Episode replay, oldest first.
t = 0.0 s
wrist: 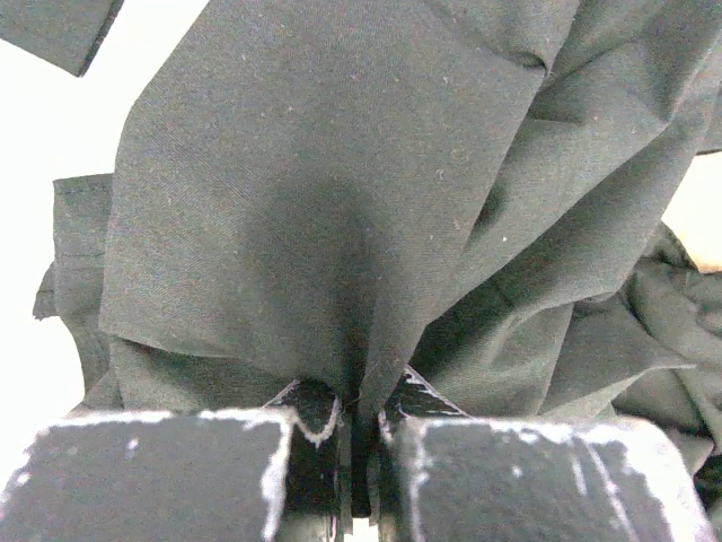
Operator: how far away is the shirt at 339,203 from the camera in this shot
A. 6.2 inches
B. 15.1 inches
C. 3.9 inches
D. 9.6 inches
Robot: C.
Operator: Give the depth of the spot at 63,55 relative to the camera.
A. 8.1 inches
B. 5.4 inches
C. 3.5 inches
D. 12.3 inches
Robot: A.
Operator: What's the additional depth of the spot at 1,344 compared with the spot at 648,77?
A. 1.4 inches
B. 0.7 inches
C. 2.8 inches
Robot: C.
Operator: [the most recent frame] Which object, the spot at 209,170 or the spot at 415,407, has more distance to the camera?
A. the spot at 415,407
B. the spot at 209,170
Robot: B.
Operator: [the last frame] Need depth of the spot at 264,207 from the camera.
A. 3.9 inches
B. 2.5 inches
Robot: A.
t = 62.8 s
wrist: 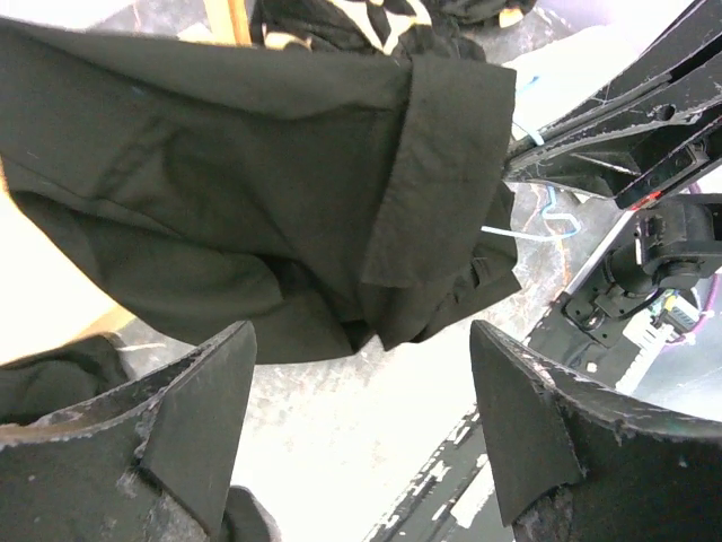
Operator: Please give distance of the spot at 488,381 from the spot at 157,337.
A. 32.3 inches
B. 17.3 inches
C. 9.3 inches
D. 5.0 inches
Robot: B.
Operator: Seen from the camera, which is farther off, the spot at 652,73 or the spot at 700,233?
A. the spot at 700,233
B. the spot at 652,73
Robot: A.
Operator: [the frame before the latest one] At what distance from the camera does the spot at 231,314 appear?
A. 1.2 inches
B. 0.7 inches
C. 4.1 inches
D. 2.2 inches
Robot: C.
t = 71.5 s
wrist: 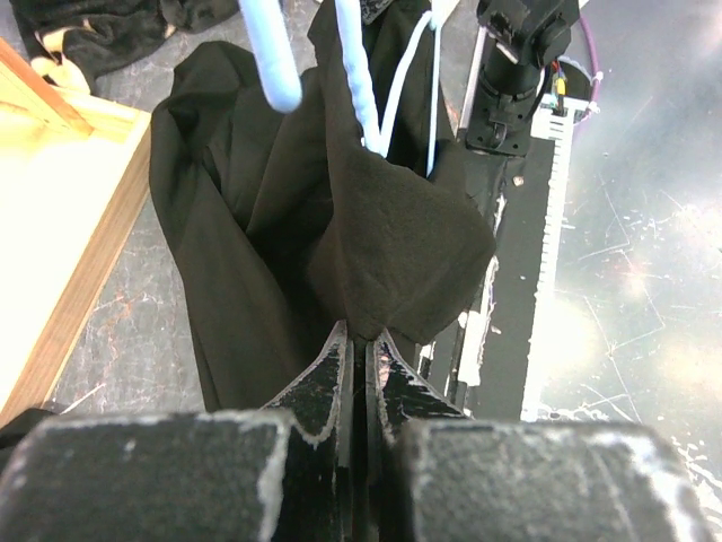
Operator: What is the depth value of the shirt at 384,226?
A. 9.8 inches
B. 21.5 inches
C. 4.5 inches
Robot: C.
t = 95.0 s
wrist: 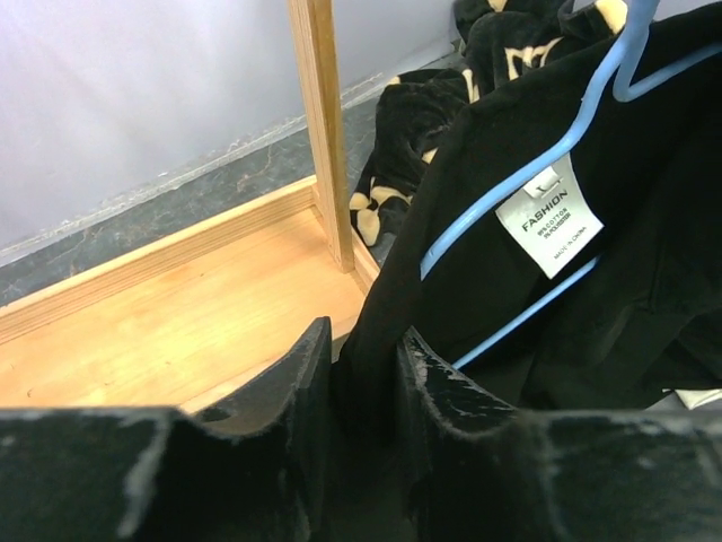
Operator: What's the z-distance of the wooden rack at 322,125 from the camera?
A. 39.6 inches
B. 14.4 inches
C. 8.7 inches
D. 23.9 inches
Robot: B.
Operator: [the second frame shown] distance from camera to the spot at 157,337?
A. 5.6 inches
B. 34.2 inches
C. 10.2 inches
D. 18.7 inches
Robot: D.
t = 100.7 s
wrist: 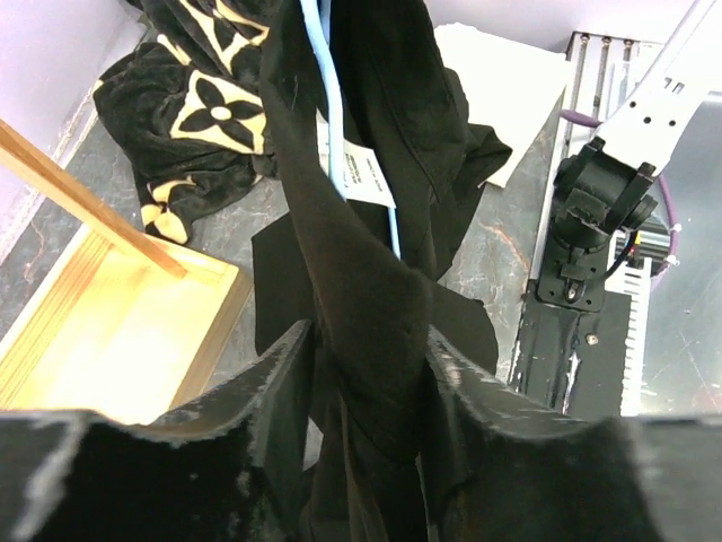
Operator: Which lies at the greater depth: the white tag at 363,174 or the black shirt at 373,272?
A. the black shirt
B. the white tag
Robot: B.
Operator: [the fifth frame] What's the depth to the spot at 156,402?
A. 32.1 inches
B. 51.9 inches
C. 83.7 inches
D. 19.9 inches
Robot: D.
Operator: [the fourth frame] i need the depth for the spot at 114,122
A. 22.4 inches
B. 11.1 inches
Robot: A.
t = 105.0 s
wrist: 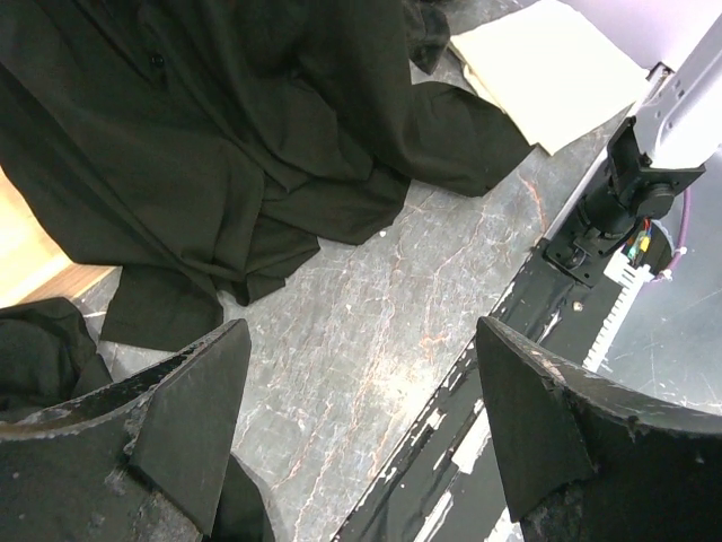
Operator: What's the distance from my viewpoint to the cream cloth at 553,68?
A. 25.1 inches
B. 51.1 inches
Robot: A.
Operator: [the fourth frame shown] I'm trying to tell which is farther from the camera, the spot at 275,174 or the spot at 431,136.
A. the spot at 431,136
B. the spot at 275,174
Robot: B.
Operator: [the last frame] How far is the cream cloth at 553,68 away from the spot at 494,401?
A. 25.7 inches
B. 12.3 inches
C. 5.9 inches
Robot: A.
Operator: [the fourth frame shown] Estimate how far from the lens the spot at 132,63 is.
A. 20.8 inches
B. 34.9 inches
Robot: A.
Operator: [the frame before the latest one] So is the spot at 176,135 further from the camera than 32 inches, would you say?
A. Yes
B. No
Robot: B.
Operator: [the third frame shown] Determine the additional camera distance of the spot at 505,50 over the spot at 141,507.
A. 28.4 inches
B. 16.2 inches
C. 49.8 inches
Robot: B.
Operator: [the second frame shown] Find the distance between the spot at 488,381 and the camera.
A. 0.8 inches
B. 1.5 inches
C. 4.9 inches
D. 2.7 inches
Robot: C.
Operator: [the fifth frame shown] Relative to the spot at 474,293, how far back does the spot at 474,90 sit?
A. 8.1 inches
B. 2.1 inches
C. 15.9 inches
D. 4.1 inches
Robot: D.
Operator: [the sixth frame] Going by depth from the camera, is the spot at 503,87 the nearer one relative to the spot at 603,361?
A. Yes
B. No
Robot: B.
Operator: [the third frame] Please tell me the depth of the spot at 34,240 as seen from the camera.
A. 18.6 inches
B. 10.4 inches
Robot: A.
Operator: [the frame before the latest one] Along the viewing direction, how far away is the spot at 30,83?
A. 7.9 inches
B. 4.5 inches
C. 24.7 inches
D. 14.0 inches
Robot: C.
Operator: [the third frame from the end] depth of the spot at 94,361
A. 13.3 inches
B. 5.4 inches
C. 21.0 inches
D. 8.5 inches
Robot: C.
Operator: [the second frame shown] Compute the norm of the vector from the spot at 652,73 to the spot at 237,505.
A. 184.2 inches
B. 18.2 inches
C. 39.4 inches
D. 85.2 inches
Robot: B.
